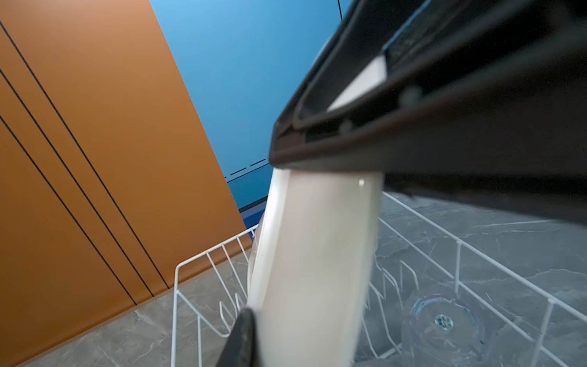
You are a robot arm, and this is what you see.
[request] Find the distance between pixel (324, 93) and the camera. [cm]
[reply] approx. 6.7 centimeters
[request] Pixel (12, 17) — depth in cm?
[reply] approx. 34.8 centimeters
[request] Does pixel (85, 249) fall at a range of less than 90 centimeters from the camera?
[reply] yep
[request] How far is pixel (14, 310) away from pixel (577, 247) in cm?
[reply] approx. 92.9 centimeters
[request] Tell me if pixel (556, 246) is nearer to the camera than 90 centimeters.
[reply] yep
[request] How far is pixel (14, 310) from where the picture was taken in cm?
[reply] approx. 48.4 centimeters
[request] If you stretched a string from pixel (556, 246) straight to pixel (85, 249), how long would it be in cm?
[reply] approx. 76.8 centimeters
